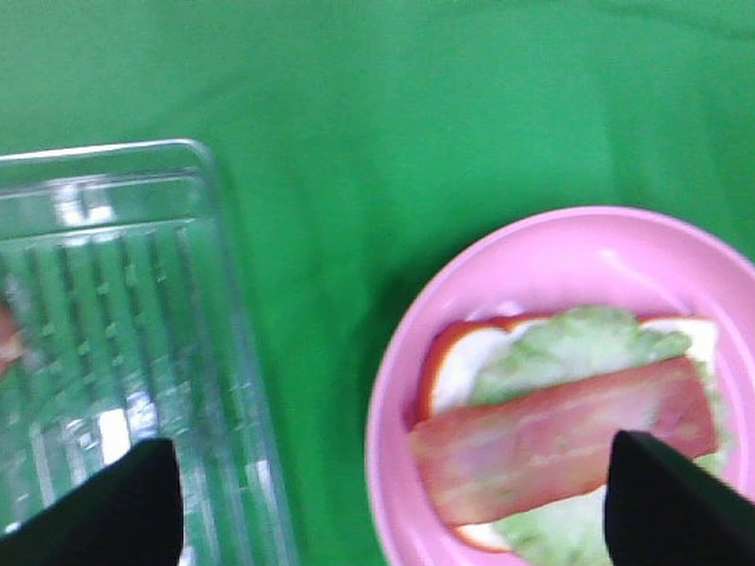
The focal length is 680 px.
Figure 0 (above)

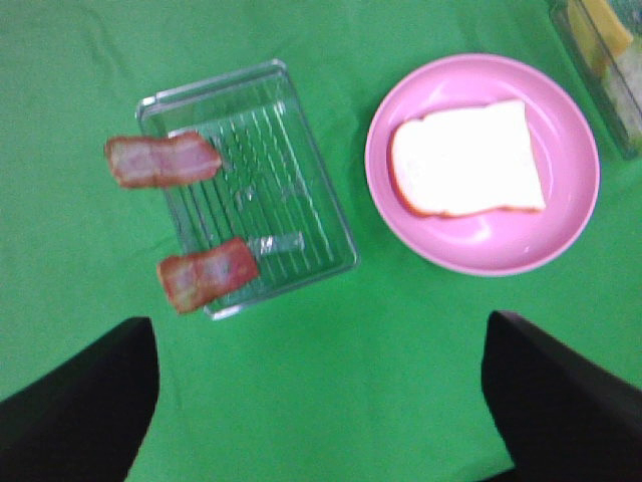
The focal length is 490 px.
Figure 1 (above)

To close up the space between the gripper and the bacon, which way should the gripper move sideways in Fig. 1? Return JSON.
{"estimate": "left"}

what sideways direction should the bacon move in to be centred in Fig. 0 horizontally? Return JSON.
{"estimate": "left"}

